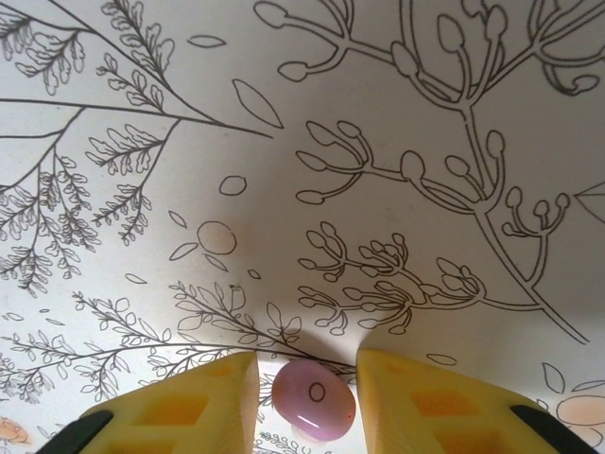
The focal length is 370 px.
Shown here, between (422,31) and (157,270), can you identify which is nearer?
(422,31)

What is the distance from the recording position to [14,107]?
0.08 meters

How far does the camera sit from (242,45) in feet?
0.20

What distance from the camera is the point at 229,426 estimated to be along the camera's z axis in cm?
6.3

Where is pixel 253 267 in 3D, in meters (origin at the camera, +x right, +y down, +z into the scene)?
(-0.012, 0.009, 0.084)

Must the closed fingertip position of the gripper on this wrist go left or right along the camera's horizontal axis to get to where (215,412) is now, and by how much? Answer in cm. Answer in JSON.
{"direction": "left", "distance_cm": 1.7}

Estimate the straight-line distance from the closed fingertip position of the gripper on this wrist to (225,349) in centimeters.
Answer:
2.4

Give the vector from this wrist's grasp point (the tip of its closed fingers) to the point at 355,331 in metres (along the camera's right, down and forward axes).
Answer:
(0.011, -0.011, -0.006)

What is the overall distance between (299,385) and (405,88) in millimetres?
70

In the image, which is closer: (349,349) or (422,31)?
(422,31)

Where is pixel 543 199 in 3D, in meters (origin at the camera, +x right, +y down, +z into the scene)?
(0.042, -0.005, 0.064)

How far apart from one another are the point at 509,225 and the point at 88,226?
9.1 centimetres

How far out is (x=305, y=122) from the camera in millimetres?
66

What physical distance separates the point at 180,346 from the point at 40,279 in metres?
0.04

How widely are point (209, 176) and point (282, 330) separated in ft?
0.14

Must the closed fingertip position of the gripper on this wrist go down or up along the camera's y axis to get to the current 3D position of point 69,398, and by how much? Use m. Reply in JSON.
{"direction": "down", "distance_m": 0.024}

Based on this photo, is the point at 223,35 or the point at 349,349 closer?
the point at 223,35

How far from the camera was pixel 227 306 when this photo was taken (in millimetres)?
91

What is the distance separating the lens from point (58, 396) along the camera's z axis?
129 mm

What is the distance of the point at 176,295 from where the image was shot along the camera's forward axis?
93 mm

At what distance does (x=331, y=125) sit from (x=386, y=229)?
23mm

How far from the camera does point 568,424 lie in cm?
8.8

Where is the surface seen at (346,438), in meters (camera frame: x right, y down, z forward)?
(0.012, 0.062, 0.108)

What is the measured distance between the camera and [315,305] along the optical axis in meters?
0.09
